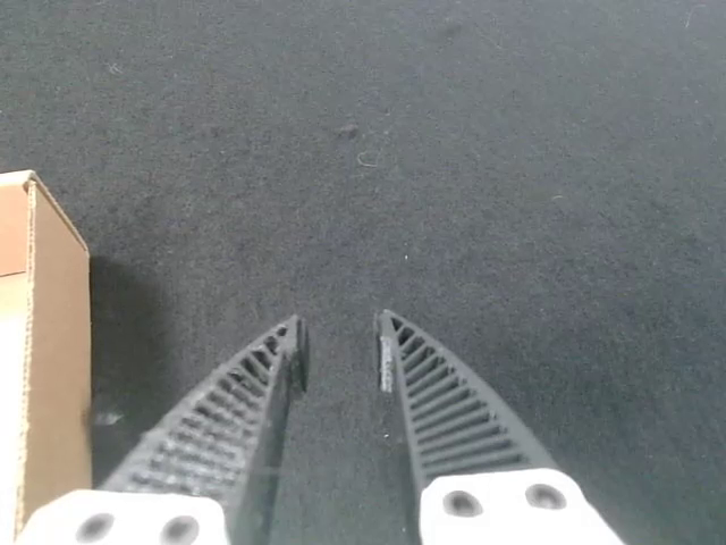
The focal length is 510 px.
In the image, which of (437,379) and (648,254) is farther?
(648,254)

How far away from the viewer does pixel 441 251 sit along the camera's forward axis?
0.765 feet

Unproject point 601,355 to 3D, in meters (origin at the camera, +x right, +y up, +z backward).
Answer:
(0.099, -0.036, -0.207)

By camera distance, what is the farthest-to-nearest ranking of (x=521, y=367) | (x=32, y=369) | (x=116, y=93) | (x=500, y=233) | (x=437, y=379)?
1. (x=116, y=93)
2. (x=500, y=233)
3. (x=521, y=367)
4. (x=32, y=369)
5. (x=437, y=379)

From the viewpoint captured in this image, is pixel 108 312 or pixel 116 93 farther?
pixel 116 93

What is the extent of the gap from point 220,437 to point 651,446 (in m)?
0.17

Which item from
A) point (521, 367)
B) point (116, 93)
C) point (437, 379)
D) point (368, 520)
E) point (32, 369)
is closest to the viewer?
point (437, 379)

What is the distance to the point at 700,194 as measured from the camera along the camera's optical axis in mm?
254

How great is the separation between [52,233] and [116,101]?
0.12 metres

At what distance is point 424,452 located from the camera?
0.306 feet

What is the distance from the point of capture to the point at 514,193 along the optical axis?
253 mm

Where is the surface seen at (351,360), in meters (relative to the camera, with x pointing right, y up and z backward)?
(-0.002, -0.037, -0.204)

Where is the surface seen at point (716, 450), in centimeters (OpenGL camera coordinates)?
(13.2, -6.7, -18.8)

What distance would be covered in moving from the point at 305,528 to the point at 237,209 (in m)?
0.14

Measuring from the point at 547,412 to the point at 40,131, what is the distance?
0.28 metres

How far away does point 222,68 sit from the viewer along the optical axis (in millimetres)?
301

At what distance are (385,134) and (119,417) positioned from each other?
7.19 inches

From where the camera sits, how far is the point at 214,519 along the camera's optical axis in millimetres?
73

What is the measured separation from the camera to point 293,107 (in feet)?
0.93

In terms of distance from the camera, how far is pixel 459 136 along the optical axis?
274 mm

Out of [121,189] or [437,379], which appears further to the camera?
[121,189]

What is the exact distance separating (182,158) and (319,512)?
0.588ft

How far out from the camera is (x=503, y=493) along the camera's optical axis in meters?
0.08
